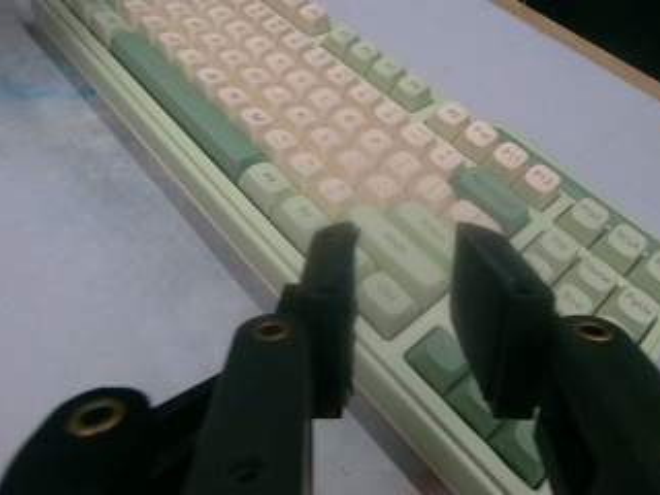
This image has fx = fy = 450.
Depth estimate for point x=595, y=124, please. Give it in inches. Roughly is fine.

13 inches

Is point x=23, y=277 at less than 5 inches from the camera?

no

Let me know the depth of point x=271, y=225. Give it in inches. Roughly is fine.

7 inches

Could you estimate how far point x=106, y=211 is from the camera? Give it in inches. Roughly is fine.

8 inches

